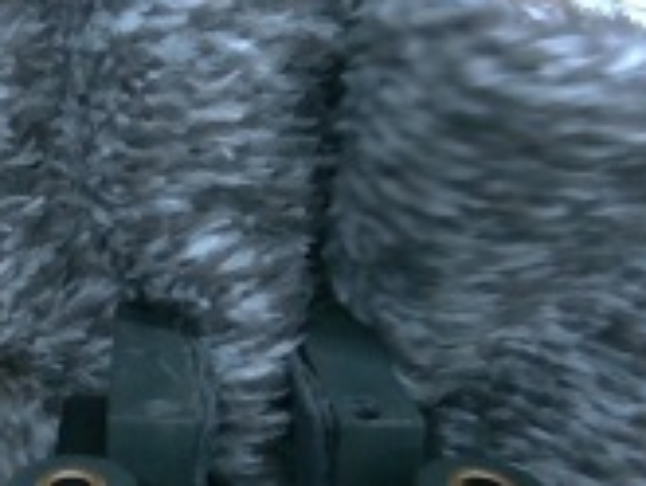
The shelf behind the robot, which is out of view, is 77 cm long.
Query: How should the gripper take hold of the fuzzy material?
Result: Pinch a fold of it gently and lift slowly so the fibres aren't pulled or snagged.
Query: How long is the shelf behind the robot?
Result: The shelf behind the robot is 77 cm long.
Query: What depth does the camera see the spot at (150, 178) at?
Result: 8.8 cm.
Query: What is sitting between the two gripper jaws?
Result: A fold of fluffy grey material is between the two dark jaws.
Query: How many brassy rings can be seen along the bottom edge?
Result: Two
